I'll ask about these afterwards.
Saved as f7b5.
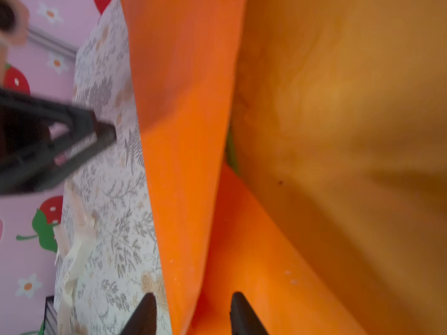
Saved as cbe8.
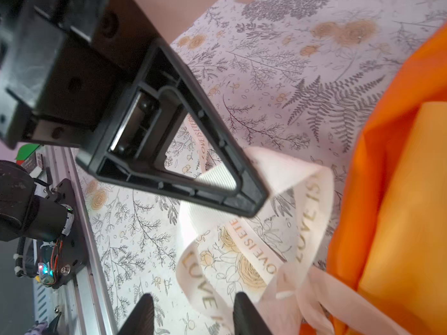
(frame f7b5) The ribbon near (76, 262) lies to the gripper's left.
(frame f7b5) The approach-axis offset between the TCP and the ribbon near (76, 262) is 26.9 centimeters.
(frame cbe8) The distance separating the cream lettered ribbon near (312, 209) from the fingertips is 8.0 centimeters.
